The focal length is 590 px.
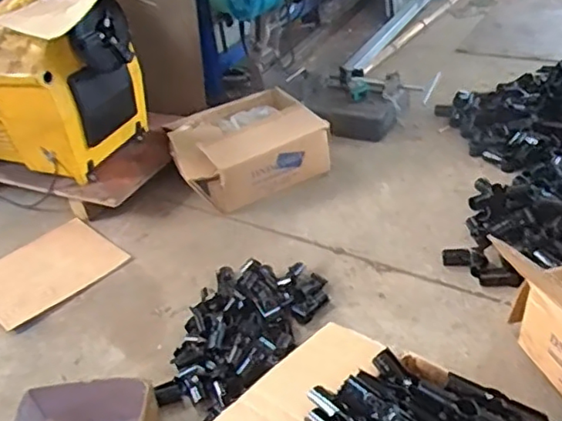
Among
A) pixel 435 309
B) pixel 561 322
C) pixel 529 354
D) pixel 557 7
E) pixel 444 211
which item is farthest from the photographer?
pixel 557 7

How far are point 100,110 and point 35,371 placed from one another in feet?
2.251

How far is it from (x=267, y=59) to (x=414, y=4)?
0.983 m

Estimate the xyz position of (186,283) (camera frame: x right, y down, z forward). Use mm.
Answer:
(-204, 157, 1263)

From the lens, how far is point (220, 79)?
6.729ft

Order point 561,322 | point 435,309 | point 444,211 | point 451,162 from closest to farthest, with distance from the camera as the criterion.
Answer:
point 561,322
point 435,309
point 444,211
point 451,162

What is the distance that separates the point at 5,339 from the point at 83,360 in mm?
205

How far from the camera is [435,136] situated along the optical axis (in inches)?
64.53

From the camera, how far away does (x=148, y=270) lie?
1329mm

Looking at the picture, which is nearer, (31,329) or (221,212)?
(31,329)

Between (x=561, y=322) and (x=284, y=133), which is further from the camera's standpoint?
(x=284, y=133)

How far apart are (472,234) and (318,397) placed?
64.2 cm

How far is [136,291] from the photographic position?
1269 millimetres

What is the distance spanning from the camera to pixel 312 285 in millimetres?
1180

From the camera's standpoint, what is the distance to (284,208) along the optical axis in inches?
56.44

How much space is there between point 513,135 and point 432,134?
213 mm

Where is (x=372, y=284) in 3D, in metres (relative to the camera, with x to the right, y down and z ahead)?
(0.187, 0.151, 1.201)

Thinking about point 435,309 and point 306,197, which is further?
point 306,197

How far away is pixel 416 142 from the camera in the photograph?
163.1cm

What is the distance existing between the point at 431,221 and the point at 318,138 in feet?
1.121

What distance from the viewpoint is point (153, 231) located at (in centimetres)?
143.7

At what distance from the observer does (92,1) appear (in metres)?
1.348

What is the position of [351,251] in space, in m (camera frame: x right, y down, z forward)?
(0.155, 0.090, 1.295)
